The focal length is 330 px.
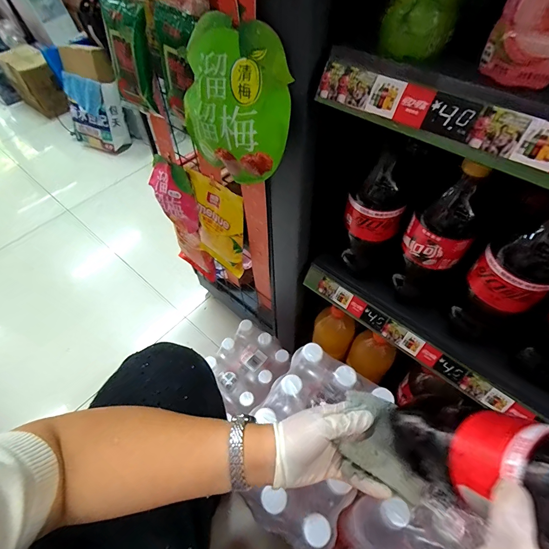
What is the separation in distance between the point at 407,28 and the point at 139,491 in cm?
48.3

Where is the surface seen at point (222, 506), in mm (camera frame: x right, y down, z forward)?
(-120, 539, 764)

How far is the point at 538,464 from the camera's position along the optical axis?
212mm

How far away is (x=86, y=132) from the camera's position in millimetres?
1587

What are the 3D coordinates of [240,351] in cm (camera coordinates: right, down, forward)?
(-7.7, 17.4, 74.8)

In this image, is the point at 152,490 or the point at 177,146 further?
the point at 177,146

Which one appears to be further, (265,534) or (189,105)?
(265,534)

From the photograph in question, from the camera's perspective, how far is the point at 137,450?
1.010 feet

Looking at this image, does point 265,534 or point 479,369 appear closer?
point 479,369

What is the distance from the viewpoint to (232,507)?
759 millimetres

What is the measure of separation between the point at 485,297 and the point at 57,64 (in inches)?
90.74

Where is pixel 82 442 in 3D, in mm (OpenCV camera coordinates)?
(-183, 160, 315)

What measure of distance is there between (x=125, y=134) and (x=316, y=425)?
1.739 meters

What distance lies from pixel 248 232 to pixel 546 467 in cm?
50.7

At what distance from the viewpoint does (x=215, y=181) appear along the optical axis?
0.593 metres

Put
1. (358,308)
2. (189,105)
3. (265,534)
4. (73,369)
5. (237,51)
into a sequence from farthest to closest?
(73,369) > (265,534) > (358,308) > (189,105) > (237,51)

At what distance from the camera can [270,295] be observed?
72.5 cm

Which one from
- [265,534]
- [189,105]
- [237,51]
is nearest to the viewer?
[237,51]

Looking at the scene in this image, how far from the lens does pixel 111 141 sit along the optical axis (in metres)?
1.556

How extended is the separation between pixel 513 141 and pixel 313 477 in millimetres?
354

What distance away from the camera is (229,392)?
2.337 ft

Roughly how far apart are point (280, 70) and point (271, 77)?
0.012 metres

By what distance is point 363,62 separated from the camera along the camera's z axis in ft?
1.011
